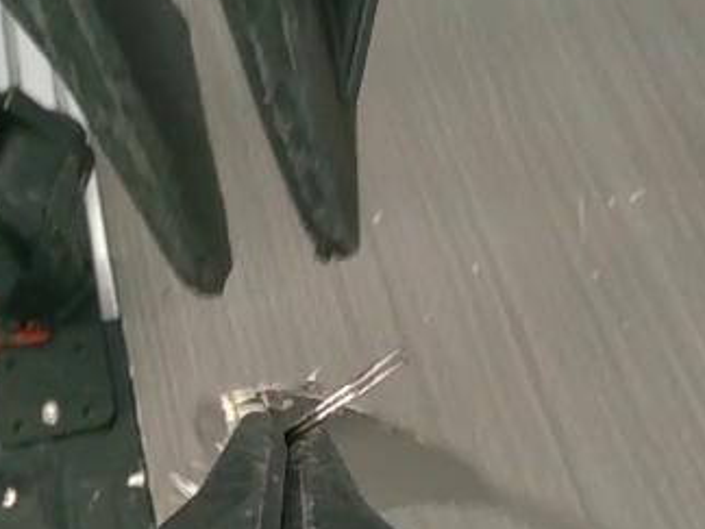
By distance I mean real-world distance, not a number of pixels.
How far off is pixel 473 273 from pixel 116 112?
0.453 meters

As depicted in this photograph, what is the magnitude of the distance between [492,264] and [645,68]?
0.631 feet

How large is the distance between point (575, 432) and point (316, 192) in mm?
422

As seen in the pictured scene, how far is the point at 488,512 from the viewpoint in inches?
19.98

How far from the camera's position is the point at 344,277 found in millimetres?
579

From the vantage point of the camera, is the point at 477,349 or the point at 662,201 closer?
the point at 477,349

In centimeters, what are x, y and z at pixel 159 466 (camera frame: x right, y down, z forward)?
(-10.8, 11.3, 51.7)

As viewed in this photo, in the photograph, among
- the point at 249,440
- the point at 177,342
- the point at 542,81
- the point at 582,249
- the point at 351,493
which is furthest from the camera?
the point at 542,81

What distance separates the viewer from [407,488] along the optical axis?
51.3 cm

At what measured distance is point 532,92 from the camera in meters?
0.652

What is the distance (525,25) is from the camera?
2.239 ft

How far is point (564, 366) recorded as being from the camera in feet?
1.808

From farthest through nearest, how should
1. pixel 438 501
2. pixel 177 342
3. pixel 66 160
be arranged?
pixel 177 342, pixel 438 501, pixel 66 160

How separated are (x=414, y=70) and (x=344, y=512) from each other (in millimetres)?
583

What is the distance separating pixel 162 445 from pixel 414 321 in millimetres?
165

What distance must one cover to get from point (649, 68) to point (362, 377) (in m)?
0.307

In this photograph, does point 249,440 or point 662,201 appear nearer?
point 249,440

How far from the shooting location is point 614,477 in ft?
1.701

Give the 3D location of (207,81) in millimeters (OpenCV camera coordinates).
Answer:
(-100, -124, 651)

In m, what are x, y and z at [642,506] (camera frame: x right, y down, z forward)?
(0.157, 0.132, 0.511)

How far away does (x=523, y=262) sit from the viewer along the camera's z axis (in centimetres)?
58.6

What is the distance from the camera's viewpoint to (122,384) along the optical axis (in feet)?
1.769

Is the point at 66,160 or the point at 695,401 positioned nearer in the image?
the point at 66,160
